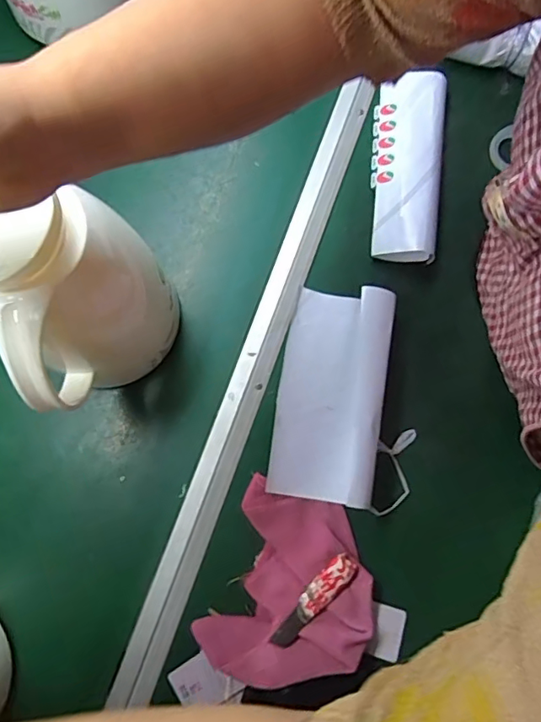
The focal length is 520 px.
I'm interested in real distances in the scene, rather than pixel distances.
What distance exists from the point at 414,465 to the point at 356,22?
1.440 ft

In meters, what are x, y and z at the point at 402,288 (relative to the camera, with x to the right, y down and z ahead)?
(0.157, -0.086, 0.614)

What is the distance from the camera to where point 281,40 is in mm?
290

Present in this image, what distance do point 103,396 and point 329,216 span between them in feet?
1.096

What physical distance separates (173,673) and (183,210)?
504mm

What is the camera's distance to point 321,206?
609mm

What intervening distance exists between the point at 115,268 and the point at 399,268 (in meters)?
0.333

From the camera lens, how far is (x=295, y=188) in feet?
2.080

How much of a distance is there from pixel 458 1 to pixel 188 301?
1.323 ft

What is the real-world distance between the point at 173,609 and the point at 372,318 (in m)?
0.367

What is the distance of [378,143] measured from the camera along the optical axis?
0.623 m

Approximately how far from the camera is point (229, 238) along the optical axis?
625 millimetres

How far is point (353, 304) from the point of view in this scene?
0.596m

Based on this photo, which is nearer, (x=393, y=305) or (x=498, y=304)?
(x=498, y=304)

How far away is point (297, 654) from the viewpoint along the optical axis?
1.631 ft

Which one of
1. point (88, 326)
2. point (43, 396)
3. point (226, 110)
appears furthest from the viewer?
point (88, 326)

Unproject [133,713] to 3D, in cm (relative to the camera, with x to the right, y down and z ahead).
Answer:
(-6.7, 17.4, 25.4)

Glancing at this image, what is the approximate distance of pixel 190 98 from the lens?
0.909 feet

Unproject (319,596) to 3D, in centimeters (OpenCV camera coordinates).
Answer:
(4.9, 23.3, 51.2)

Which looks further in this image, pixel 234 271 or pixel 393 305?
pixel 234 271

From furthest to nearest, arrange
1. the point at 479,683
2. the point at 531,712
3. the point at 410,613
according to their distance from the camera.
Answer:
1. the point at 410,613
2. the point at 479,683
3. the point at 531,712

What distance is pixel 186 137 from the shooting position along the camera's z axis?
0.967ft

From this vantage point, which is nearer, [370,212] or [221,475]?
[221,475]
